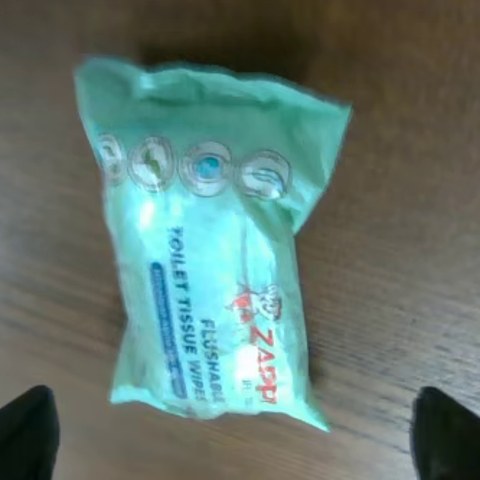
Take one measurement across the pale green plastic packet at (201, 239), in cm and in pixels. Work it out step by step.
Real span ~ 10.1 cm
Edge pixels: (188, 416), (214, 68)
Span in pixels = sqrt((214 - 188)**2 + (416 - 68)**2) = 349 px
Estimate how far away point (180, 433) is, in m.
0.202
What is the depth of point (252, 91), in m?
0.118
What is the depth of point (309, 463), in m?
0.189
